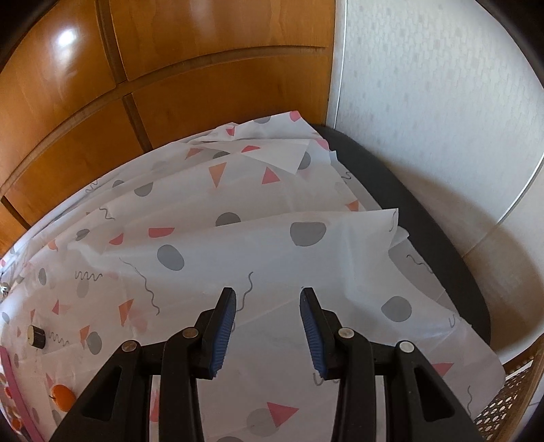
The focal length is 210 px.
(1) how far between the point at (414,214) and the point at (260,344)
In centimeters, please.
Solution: 27.5cm
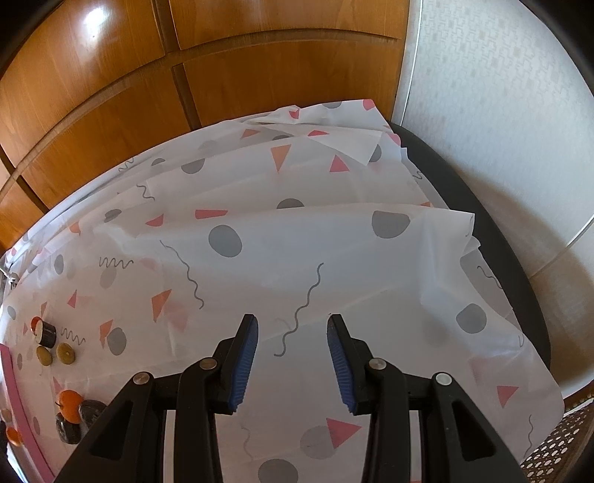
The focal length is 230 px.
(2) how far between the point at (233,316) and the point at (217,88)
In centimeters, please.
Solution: 32.1cm
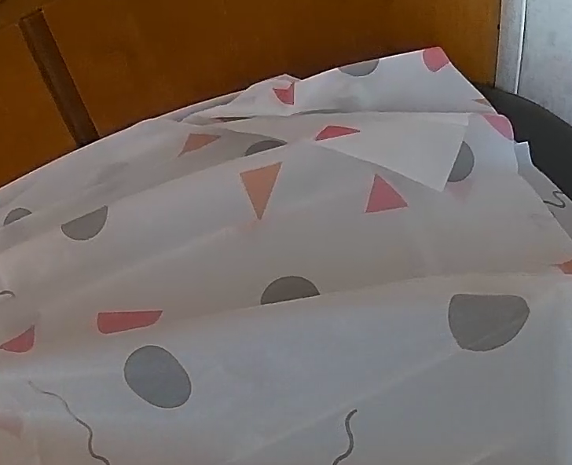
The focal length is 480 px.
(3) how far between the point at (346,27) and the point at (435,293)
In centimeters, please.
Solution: 29.2cm
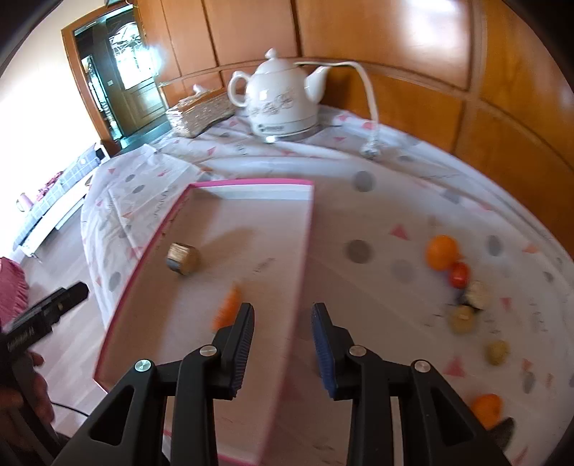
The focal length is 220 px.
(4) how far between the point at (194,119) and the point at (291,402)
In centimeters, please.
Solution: 64.7cm
